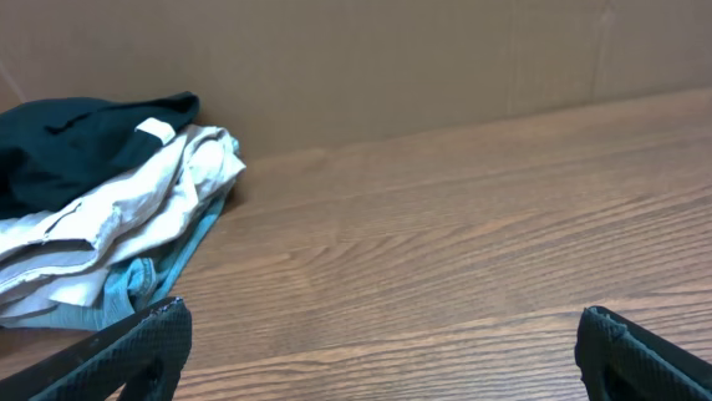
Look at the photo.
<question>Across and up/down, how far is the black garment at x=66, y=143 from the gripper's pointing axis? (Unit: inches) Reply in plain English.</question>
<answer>The sideways and vertical offset from the gripper's axis to the black garment at x=66, y=143 is 11.0 in left and 2.1 in down.</answer>
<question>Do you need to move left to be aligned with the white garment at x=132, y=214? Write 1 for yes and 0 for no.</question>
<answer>1</answer>
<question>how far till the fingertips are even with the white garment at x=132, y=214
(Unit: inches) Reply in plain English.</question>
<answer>The fingertips would draw even with the white garment at x=132, y=214 after a forward move of 9.1 in.</answer>
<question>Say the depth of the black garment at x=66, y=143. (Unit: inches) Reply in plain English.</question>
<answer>The camera is separated from the black garment at x=66, y=143 by 13.7 in.</answer>
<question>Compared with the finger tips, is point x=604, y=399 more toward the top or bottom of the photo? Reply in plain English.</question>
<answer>Point x=604, y=399 is closer to the bottom edge than the finger tips.</answer>
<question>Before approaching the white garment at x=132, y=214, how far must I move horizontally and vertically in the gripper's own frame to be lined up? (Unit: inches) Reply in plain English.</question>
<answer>The sideways and vertical offset from the gripper's axis to the white garment at x=132, y=214 is 8.8 in left and 4.4 in down.</answer>
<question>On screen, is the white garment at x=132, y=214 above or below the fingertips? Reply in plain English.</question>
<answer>In the picture, the white garment at x=132, y=214 is above the fingertips.</answer>
